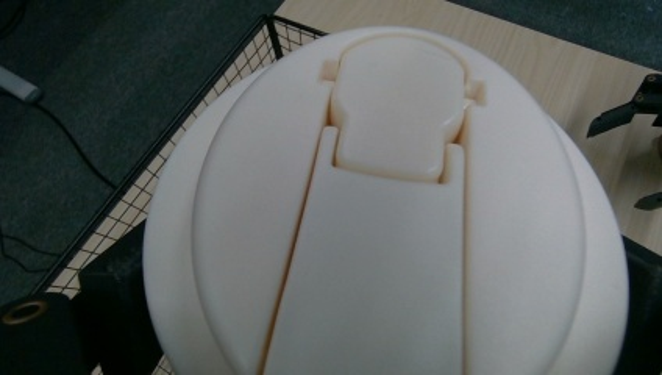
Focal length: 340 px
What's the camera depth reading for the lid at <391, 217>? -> 5.9 centimeters
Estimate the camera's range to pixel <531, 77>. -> 41.8 centimeters
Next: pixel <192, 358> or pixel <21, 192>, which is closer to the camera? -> pixel <192, 358>
